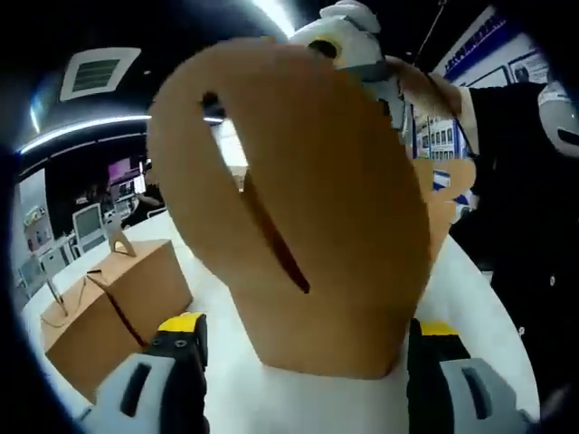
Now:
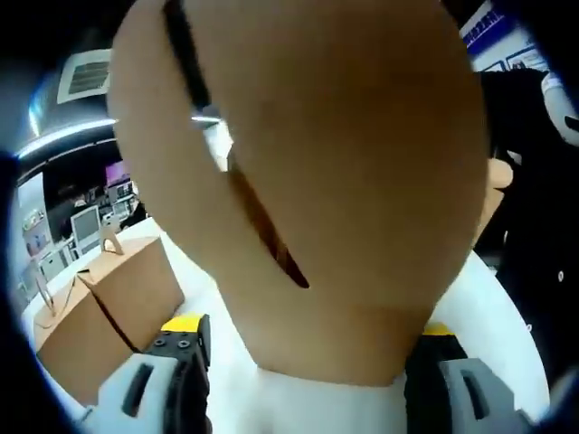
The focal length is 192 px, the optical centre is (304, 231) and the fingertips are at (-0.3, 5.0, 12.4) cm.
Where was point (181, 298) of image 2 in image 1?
[189, 298]
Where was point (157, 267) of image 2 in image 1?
[168, 268]
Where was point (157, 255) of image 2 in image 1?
[168, 257]
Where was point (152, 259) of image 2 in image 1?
[163, 261]
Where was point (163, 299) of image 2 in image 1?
[172, 299]
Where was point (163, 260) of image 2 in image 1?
[173, 262]
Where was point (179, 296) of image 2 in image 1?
[187, 296]
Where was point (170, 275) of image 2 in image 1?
[180, 276]
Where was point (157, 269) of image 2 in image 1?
[168, 271]
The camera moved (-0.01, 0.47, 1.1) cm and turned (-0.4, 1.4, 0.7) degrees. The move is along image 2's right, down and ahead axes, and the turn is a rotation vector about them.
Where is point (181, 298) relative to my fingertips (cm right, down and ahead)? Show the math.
In image 1: (189, 298)
Lens distortion: too large to triangulate
Estimated depth ≈ 18.5 cm
Right of the camera ≈ -14.8 cm
Down from the camera ≈ 8.1 cm
Offset = (right, down, depth) - fingertips = (-14.8, 8.1, 18.5) - (-0.3, 5.0, 12.4) = (-14.5, 3.1, 6.1) cm
Between the fingers? no
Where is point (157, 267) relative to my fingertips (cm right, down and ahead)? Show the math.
In image 1: (168, 268)
Lens distortion: too large to triangulate
Estimated depth ≈ 15.5 cm
Right of the camera ≈ -15.4 cm
Down from the camera ≈ 3.7 cm
Offset = (right, down, depth) - fingertips = (-15.4, 3.7, 15.5) - (-0.3, 5.0, 12.4) = (-15.1, -1.3, 3.1) cm
Between the fingers? no
